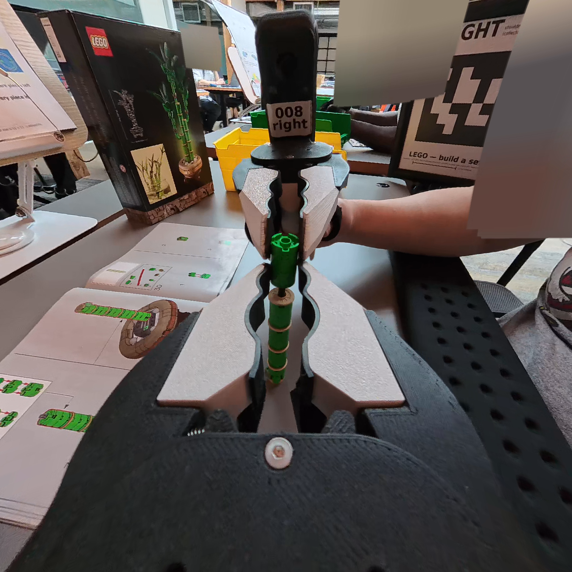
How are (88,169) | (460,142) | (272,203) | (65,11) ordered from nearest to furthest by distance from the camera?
(272,203) → (65,11) → (460,142) → (88,169)

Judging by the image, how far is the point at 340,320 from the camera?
90 millimetres

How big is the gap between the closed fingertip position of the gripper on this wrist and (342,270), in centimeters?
22.0

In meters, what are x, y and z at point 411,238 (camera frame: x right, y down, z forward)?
(0.166, -0.063, 0.318)

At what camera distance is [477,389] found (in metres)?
0.200

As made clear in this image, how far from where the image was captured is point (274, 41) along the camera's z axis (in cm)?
16.8

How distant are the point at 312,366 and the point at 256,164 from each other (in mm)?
188

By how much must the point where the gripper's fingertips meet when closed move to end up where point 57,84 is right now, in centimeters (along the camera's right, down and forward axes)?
(-33.7, -28.5, 20.3)

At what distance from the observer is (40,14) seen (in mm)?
284

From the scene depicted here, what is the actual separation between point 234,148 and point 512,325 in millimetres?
552

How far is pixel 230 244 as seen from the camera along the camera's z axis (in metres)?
0.398

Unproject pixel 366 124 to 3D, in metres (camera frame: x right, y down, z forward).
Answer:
(0.286, -0.576, 0.856)

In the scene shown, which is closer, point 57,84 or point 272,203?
point 272,203

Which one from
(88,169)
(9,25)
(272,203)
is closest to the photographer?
(272,203)

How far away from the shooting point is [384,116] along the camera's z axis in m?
0.900

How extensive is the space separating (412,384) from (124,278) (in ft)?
1.144

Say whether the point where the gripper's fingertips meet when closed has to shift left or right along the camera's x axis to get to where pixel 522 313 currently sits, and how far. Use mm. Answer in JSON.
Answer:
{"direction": "right", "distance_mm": 286}

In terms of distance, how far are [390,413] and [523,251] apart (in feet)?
3.379

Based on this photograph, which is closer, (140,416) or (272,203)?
(140,416)

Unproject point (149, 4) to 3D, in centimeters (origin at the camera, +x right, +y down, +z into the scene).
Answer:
(-250.4, -515.2, 439.9)

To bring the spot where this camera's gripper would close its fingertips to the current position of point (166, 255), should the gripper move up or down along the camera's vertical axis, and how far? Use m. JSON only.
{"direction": "up", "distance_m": 0.032}

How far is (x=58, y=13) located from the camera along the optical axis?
274 millimetres

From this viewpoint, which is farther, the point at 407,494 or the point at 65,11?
the point at 65,11

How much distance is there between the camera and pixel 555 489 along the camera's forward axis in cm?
15.2

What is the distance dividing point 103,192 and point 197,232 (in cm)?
31.5

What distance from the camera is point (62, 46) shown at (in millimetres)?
296

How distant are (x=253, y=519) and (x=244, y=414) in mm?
172
